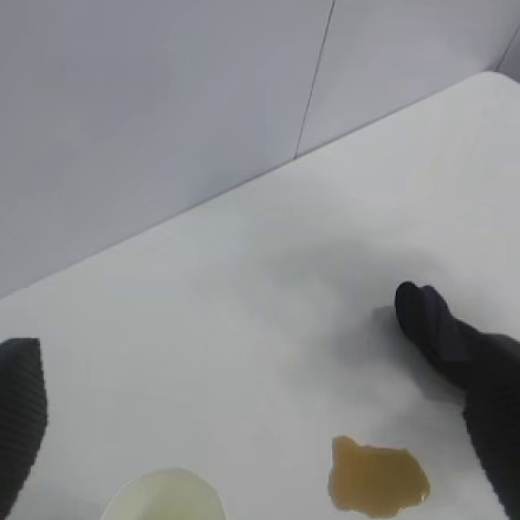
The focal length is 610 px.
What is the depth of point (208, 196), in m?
0.606
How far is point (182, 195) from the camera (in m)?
0.580
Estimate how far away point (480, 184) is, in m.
0.669
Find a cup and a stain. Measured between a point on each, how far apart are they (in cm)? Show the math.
Cup: pixel (169, 501), depth: about 39.8 cm
Stain: pixel (375, 481), depth: about 43.8 cm
Difference in the image plane: about 14.1 cm
Depth difference = 43.8 - 39.8 = 4.0 cm
Distance = sqrt(difference in the image plane^2 + depth difference^2) = sqrt(14.1^2 + 4.0^2) = 14.7 cm
